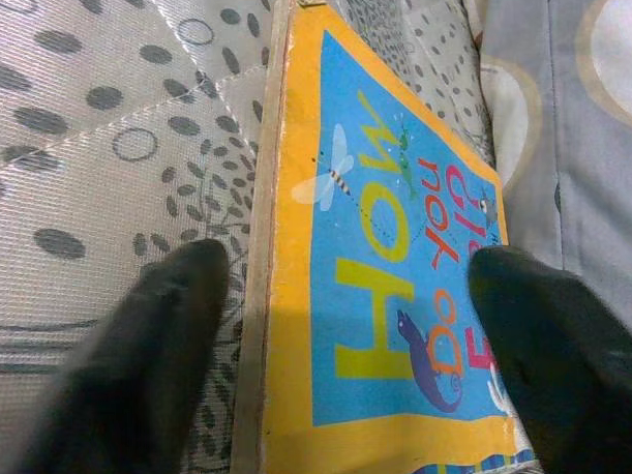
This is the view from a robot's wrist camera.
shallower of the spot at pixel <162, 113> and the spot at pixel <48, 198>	spot at pixel <48, 198>
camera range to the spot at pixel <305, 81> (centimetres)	14
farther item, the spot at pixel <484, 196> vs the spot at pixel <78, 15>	spot at pixel <484, 196>
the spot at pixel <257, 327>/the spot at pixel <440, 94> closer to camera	spot at pixel <257, 327>
